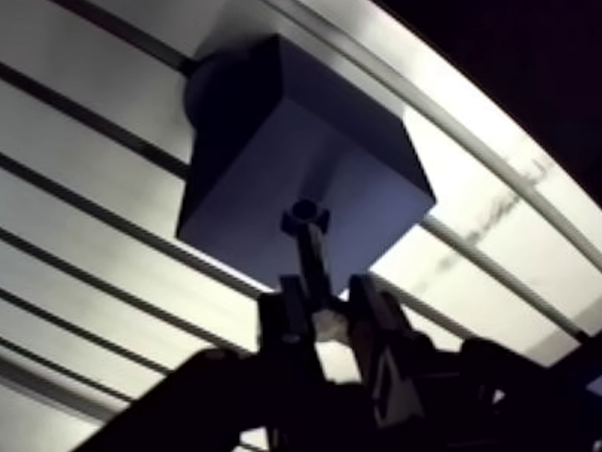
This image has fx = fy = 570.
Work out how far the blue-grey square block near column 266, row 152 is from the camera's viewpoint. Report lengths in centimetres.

20.1 centimetres

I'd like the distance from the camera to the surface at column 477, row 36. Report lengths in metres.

1.191 metres

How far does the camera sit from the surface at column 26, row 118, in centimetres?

26.0 centimetres

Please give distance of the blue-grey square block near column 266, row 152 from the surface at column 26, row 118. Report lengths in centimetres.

14.1 centimetres

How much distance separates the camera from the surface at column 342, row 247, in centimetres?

22.9 centimetres

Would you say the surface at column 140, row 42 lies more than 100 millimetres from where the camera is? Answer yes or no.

yes

